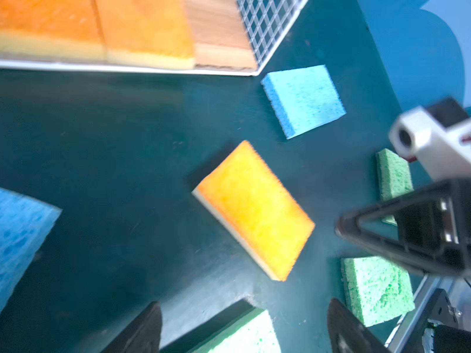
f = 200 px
Suppose someone mistakenly exchanged the positions of the green sponge at pixel 379,294 and the blue sponge at pixel 300,91. Would the blue sponge at pixel 300,91 end up on the right or left of the green sponge at pixel 379,294 from this camera's view? Answer: right
Which side of the blue sponge at pixel 300,91 is the midpoint between the green sponge at pixel 379,294 and the blue sponge at pixel 300,91, left or right? Answer: right
